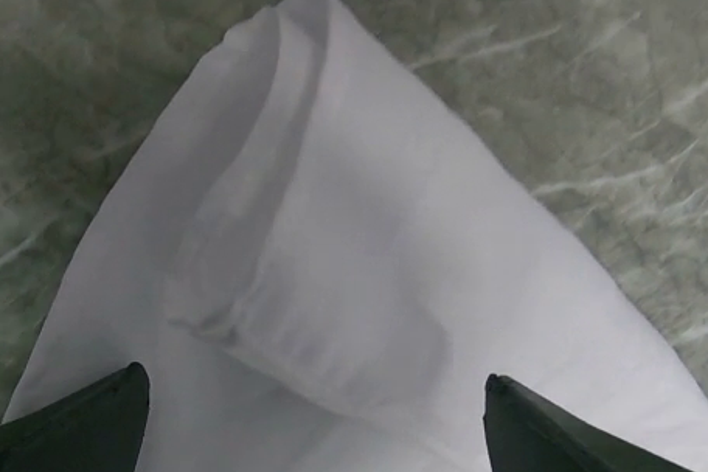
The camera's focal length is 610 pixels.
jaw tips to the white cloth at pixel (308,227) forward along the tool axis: 4.1 centimeters.
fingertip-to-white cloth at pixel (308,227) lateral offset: Left 0.3 centimeters.
